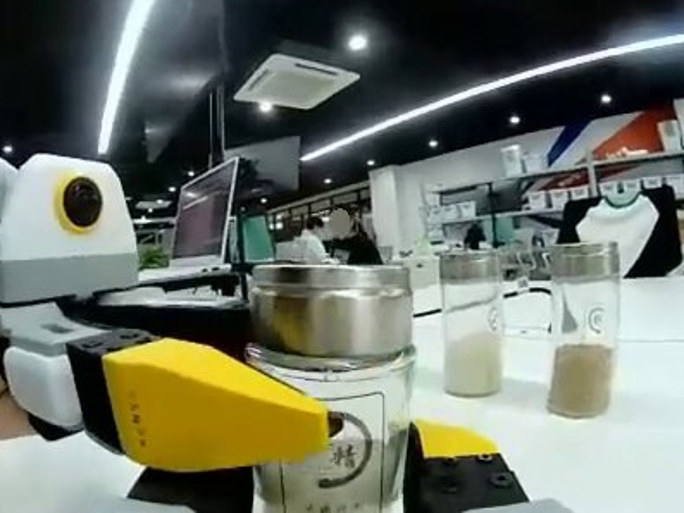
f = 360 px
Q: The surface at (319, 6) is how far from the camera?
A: 241.2 centimetres
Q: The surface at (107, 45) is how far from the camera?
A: 222.5 centimetres
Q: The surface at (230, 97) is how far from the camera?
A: 346.2 centimetres
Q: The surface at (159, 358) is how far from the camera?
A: 6.3 centimetres
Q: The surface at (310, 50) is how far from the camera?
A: 279.6 centimetres
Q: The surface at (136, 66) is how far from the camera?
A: 266.5 centimetres
